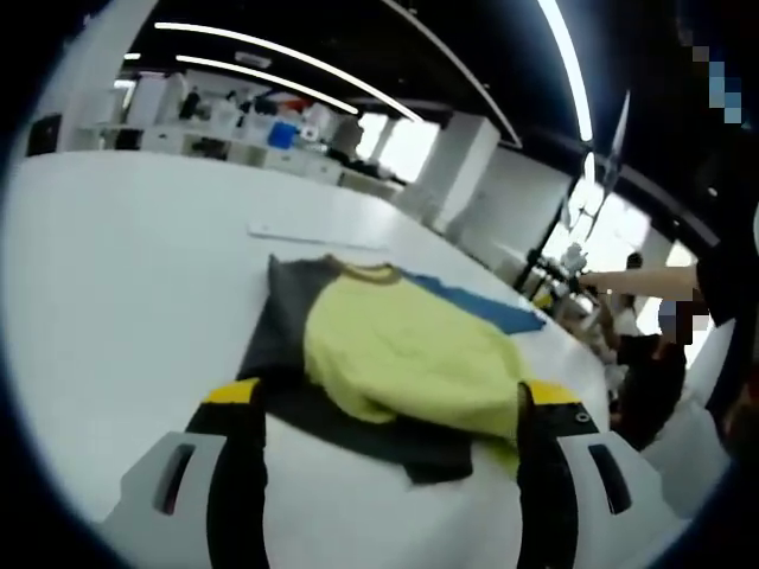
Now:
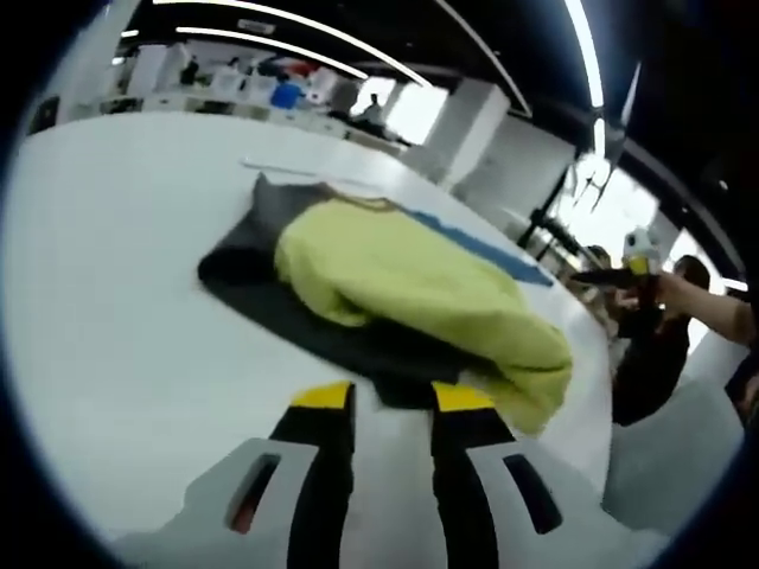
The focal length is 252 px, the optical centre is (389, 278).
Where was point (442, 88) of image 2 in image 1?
[434, 123]
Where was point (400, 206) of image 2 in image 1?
[403, 271]
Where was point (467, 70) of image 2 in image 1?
[457, 104]
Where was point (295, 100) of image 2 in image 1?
[291, 139]
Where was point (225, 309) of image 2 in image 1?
[269, 418]
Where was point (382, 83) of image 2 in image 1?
[375, 119]
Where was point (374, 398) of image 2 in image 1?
[405, 480]
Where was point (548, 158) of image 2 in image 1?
[540, 188]
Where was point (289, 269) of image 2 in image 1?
[320, 375]
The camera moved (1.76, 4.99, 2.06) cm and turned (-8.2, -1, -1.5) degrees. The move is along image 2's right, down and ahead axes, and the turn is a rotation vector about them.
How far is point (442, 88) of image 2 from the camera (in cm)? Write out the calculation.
Same point in image 1: (434, 123)
Lens distortion: too large to triangulate
Depth ≈ 404.0 cm
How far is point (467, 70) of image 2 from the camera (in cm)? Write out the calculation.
Same point in image 1: (457, 104)
Lens distortion: too large to triangulate
Depth ≈ 313.0 cm
